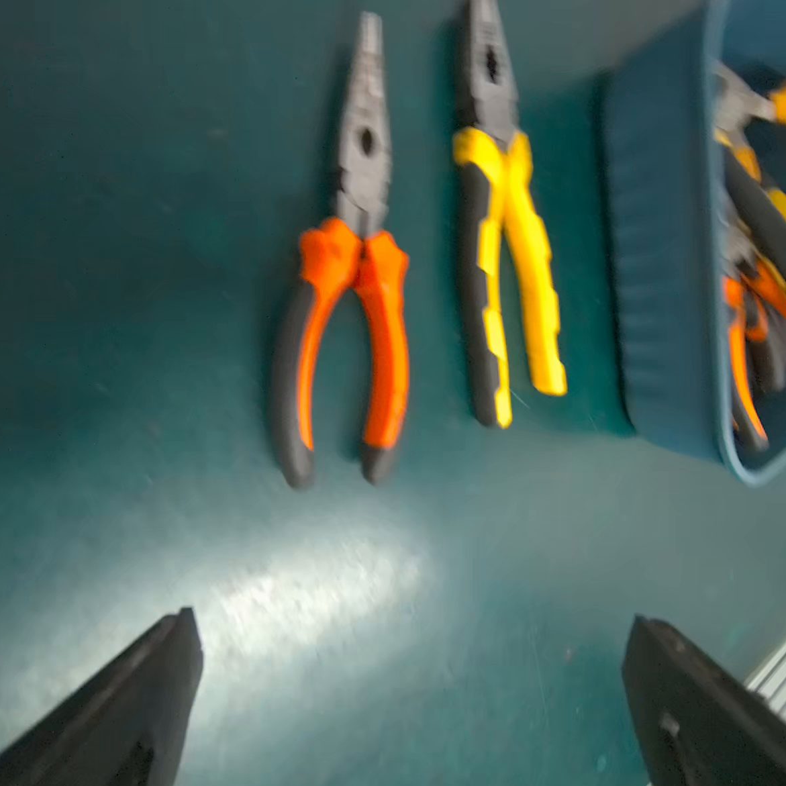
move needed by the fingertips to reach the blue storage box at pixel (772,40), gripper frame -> right 8.5 inches; up 5.5 inches; forward 10.5 inches
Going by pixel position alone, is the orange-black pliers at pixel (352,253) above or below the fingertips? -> above
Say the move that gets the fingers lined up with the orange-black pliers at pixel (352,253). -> left 0.9 inches; up 2.2 inches
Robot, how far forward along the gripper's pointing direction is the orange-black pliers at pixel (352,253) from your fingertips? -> 4.1 inches
